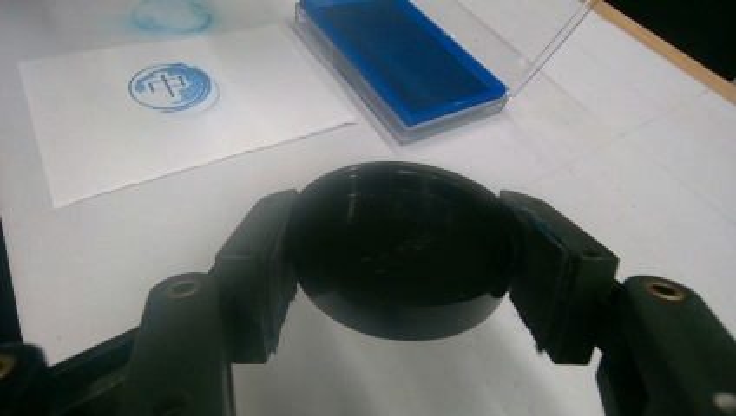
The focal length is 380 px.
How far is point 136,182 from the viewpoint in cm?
17.1

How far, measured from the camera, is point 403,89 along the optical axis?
0.225 metres

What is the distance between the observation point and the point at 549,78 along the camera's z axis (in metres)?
0.294

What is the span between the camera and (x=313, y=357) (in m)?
0.141

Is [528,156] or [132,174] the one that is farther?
[528,156]

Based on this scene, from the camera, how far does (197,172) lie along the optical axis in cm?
18.0

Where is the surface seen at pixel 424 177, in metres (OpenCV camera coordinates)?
(0.017, -0.009, 0.113)

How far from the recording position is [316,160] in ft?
0.652

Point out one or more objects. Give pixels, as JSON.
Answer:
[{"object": "black round cap", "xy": [400, 252]}]

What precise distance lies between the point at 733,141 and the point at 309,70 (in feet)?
1.072

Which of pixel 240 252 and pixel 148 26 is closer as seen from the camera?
pixel 240 252

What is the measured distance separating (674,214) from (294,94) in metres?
0.242

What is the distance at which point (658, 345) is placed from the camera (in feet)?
0.179

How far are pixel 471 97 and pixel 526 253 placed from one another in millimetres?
169

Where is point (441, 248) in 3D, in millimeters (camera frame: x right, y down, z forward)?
(19, 11, 97)

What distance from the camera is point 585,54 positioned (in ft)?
1.080

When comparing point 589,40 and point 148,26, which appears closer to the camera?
point 148,26

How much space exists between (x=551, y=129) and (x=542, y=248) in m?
0.204
